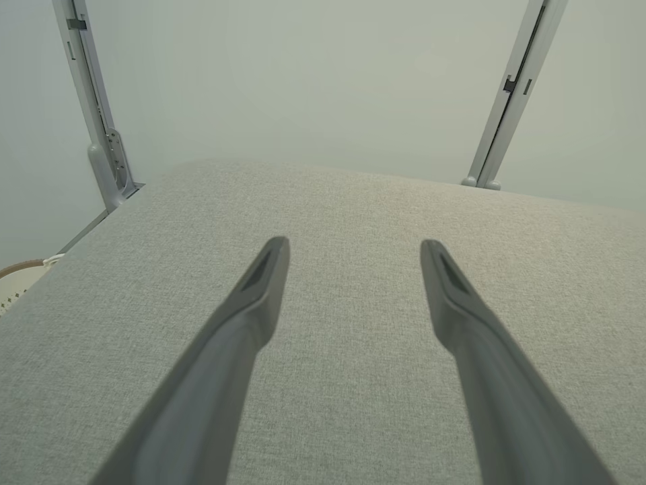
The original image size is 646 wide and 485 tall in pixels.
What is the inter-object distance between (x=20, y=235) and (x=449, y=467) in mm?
778

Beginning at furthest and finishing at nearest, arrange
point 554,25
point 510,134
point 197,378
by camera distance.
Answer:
point 510,134, point 554,25, point 197,378

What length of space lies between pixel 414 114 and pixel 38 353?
792mm

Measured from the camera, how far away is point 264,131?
850 millimetres

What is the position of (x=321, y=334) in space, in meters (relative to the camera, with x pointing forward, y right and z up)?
(0.271, -0.001, -0.075)

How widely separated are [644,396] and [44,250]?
0.939m

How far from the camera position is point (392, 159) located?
2.792ft

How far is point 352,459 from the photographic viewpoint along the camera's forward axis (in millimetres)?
211

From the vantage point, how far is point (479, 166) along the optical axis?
83.6 centimetres

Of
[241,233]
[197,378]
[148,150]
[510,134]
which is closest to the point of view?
[197,378]

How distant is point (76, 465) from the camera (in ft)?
0.665

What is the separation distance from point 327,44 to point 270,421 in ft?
2.454

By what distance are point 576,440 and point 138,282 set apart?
0.333 m

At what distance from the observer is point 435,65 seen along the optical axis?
708 mm

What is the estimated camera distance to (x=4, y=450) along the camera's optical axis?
0.674 feet

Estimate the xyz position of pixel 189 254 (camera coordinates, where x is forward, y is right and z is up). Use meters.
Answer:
(0.339, -0.135, -0.012)

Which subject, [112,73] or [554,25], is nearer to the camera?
[554,25]

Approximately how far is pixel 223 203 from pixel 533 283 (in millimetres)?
368

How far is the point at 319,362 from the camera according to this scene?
0.253 meters

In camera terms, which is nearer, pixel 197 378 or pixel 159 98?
pixel 197 378

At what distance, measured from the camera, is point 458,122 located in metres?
0.776

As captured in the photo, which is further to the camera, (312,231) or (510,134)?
(510,134)

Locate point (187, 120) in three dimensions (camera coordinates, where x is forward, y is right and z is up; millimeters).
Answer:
(855, -352, 318)
